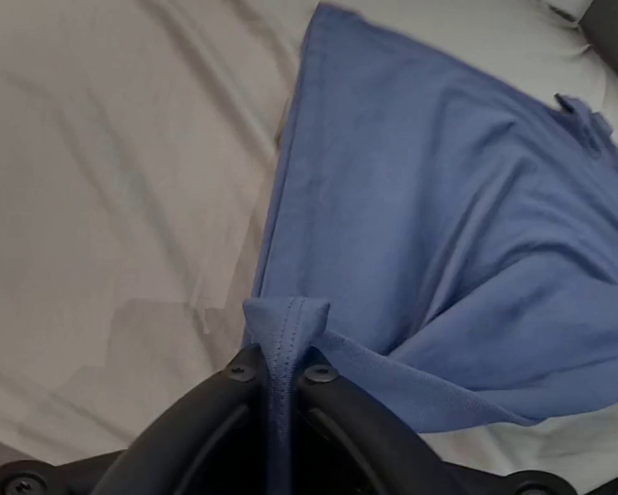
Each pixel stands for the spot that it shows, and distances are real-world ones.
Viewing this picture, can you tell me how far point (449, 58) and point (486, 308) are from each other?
1.192ft

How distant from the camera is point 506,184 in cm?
31.2

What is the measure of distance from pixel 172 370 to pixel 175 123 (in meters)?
0.180

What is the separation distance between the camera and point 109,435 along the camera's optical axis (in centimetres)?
15.5

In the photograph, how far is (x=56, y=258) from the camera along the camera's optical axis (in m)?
0.183

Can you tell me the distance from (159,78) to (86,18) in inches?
5.73

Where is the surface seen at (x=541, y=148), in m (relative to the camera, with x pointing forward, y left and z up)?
(0.378, -0.295, 0.113)

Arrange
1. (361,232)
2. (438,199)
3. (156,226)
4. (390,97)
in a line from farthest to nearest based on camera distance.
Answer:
1. (390,97)
2. (438,199)
3. (361,232)
4. (156,226)

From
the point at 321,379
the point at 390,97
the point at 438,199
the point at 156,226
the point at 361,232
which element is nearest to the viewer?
the point at 321,379

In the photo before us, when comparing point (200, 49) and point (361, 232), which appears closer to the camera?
point (361, 232)

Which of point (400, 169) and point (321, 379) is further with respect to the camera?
point (400, 169)

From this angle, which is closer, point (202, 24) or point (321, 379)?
point (321, 379)

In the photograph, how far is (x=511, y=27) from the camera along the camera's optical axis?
0.630 metres

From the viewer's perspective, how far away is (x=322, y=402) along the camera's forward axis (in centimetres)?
8.0

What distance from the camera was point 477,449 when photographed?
205 millimetres

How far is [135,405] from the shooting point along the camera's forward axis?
0.546ft

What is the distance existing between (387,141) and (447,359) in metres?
0.188

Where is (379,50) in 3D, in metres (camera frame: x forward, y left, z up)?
(0.373, -0.087, 0.230)

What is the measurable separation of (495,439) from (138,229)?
0.275 metres

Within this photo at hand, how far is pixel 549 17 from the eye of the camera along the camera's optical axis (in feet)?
2.887

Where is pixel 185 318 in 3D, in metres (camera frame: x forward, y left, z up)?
(0.195, 0.070, -0.042)

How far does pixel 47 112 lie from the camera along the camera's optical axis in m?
0.220

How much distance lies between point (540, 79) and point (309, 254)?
23.91 inches
